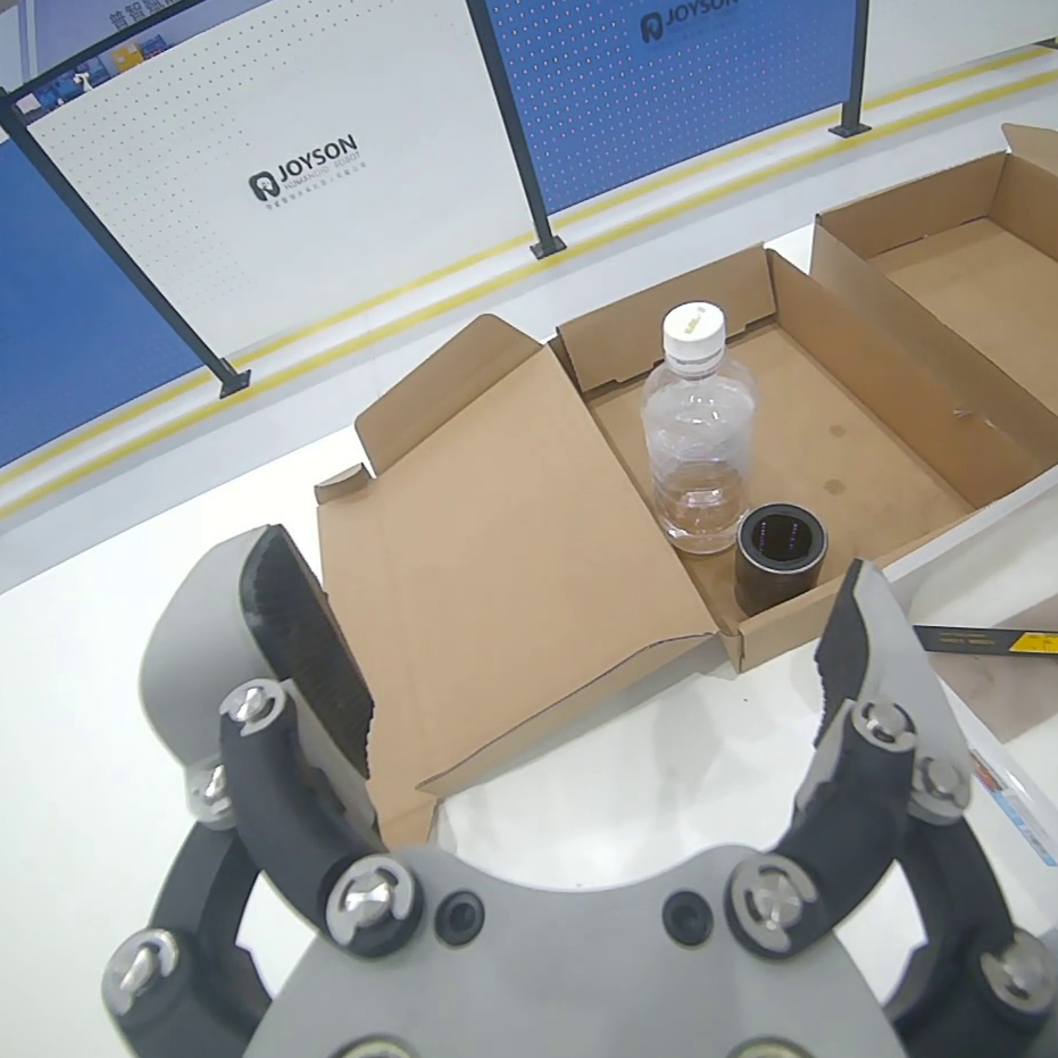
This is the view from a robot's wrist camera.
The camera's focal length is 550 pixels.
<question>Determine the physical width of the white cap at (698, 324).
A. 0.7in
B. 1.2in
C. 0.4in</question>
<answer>B. 1.2in</answer>
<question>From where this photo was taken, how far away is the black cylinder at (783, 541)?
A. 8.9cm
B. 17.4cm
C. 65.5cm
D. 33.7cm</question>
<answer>D. 33.7cm</answer>
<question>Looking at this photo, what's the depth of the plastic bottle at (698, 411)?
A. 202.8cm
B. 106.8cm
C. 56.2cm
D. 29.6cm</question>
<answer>D. 29.6cm</answer>
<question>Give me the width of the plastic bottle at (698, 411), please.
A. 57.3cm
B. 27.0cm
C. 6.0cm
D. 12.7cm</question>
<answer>C. 6.0cm</answer>
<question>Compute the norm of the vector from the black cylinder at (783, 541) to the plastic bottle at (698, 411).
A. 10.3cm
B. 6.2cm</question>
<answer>A. 10.3cm</answer>
